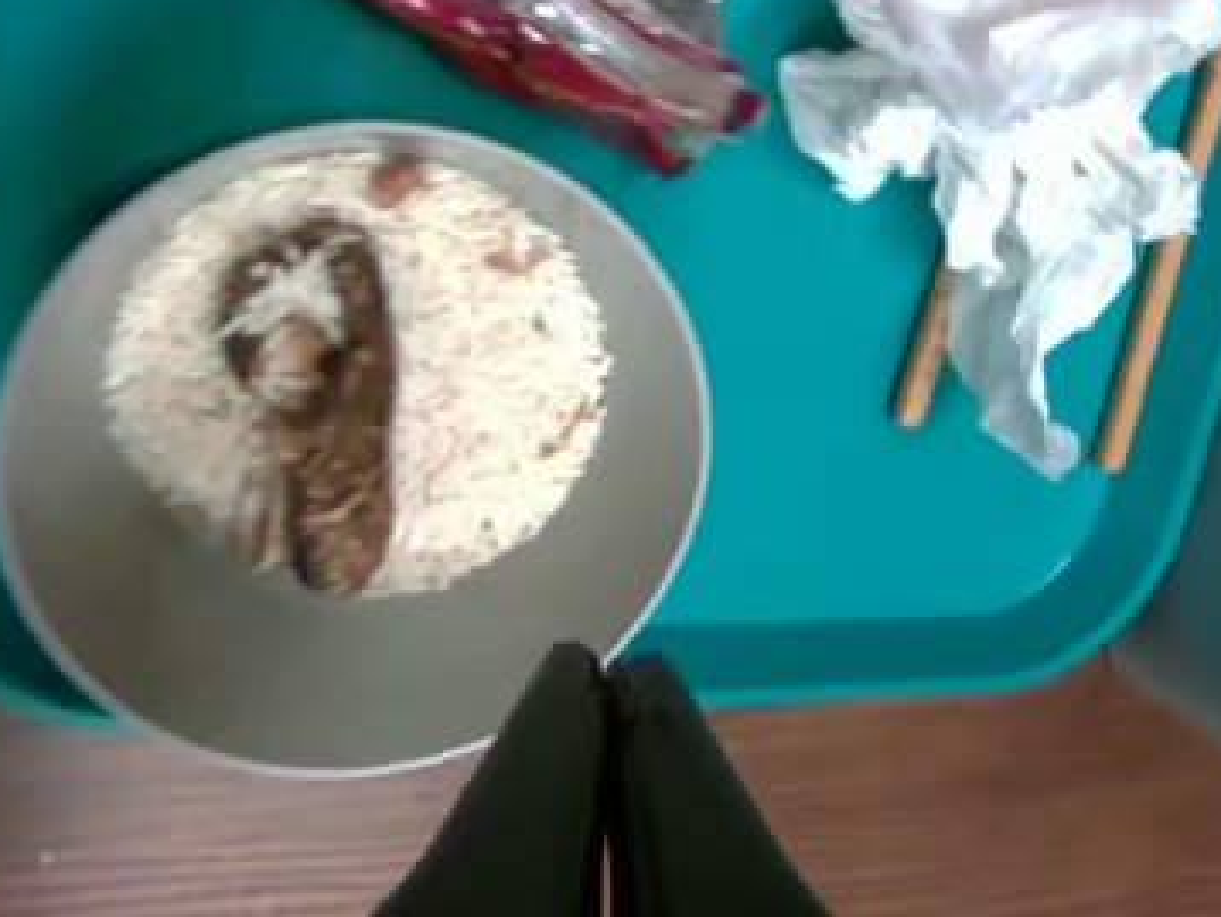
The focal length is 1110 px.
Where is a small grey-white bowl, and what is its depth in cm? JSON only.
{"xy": [315, 683], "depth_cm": 21.3}
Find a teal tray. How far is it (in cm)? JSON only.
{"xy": [97, 46], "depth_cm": 20.0}
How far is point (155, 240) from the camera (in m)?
0.197
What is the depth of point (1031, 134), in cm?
22.9
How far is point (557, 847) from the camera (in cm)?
6.2
